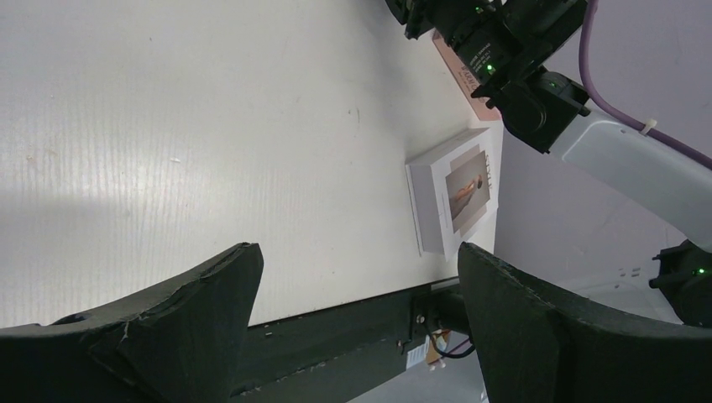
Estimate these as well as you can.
Measure the gap from the fingertips to the photo book at (453,197). Measure in centimeters. Round it.
44 cm

